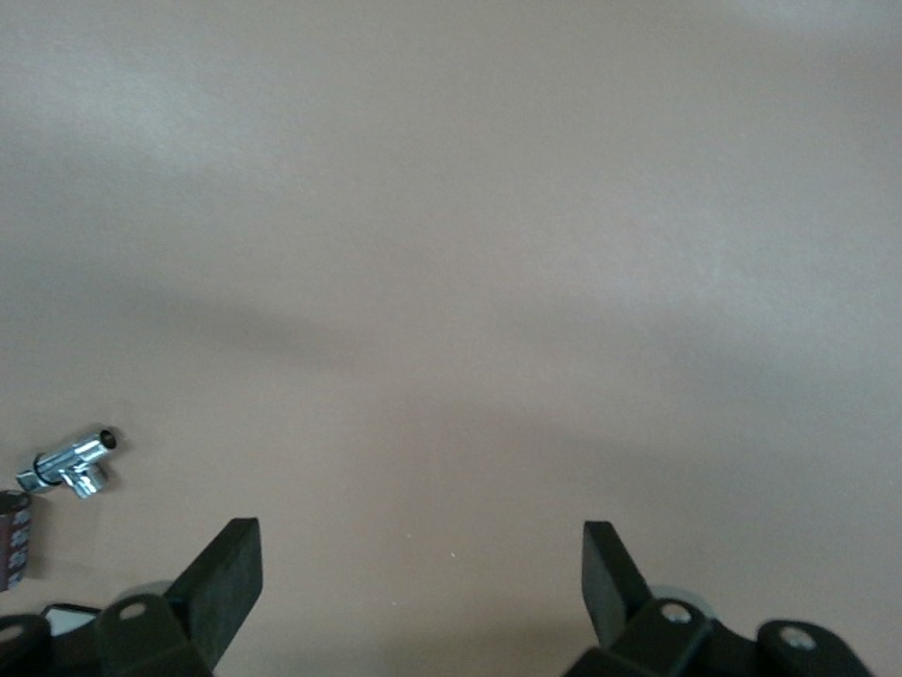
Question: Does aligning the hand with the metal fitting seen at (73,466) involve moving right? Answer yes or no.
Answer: No.

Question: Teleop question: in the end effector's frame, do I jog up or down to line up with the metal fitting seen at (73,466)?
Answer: down

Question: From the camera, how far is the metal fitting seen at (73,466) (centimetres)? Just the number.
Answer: 35.2

